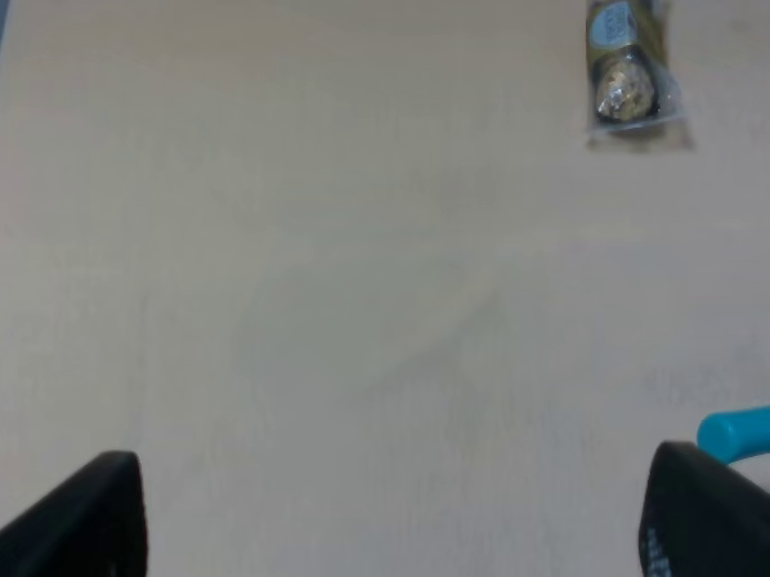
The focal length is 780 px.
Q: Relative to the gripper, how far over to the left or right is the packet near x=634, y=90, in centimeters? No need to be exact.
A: right 16
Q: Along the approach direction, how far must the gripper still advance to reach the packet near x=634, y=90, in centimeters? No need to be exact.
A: 37
